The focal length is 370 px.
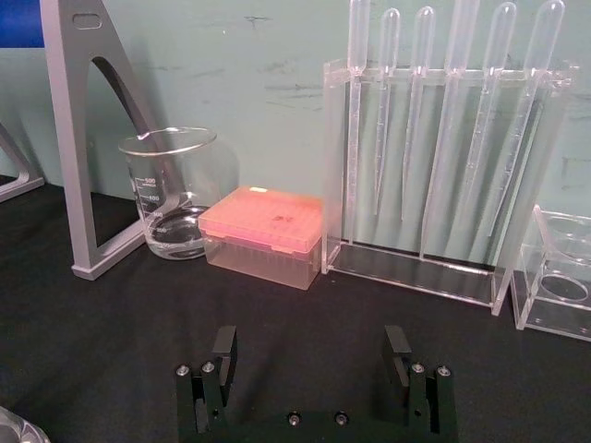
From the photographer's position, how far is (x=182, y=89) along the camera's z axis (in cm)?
40.1

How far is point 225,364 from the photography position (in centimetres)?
14.4

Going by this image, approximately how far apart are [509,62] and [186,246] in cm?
32.4

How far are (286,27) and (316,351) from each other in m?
0.278

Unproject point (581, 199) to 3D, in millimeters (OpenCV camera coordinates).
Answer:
(238, -18, 297)

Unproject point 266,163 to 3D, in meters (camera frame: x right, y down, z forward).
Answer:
(-0.030, -0.064, 0.402)

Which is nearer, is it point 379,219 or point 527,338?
point 527,338

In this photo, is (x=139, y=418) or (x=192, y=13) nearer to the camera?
(x=139, y=418)

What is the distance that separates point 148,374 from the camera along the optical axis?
25.6 cm

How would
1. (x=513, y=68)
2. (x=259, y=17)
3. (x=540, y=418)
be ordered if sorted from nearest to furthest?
1. (x=540, y=418)
2. (x=513, y=68)
3. (x=259, y=17)

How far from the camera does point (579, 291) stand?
0.275 meters

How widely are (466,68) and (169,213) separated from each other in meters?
0.288

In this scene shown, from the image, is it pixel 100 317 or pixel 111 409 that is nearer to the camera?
pixel 111 409

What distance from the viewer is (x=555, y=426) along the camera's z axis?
0.699ft

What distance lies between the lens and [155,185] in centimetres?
33.6

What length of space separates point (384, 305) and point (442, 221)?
10.5 centimetres

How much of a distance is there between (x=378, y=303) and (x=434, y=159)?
136 millimetres

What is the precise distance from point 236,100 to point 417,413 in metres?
0.338

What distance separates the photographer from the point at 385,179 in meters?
0.352

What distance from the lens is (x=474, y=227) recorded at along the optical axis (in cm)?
33.9

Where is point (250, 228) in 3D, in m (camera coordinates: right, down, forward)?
(-0.039, 0.006, 0.331)

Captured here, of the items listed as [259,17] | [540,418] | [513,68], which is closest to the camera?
[540,418]

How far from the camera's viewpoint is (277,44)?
13.24 inches
